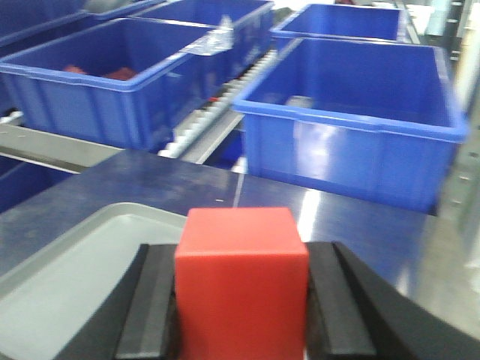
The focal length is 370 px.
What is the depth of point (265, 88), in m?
0.729
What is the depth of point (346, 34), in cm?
130.0
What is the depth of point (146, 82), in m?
0.706
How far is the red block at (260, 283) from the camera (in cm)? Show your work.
Real size ≈ 3.3 cm
Opposite edges: (175, 283), (307, 283)
Apparent size = 307 - 175 = 132 px
Distance = focal length × real size / apparent size = 370 × 3.3 / 132 = 9.2 cm
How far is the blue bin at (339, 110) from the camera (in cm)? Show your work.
Real size ≈ 34.0 cm
Opposite edges: (244, 90), (464, 137)
Apparent size = √((464 - 244)² + (137 - 90)²) = 225 px
Distance = focal length × real size / apparent size = 370 × 34.0 / 225 = 55.9 cm
